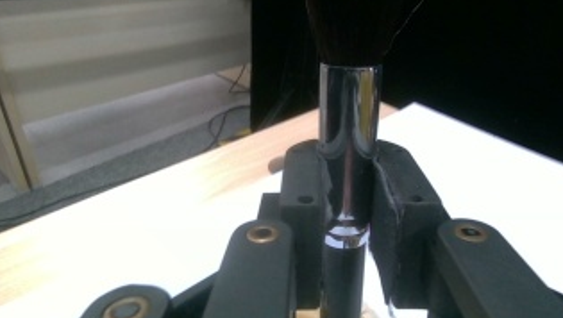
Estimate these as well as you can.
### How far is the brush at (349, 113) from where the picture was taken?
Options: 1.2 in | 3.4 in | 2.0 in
3.4 in

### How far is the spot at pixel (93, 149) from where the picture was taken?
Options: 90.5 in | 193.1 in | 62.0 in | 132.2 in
62.0 in

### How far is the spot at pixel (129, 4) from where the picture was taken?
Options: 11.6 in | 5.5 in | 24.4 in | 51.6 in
51.6 in

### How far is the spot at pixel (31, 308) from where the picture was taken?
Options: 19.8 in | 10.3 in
10.3 in

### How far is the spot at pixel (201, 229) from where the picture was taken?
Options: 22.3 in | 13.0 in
13.0 in

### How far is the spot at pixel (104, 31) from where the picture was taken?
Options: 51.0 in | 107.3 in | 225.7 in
51.0 in

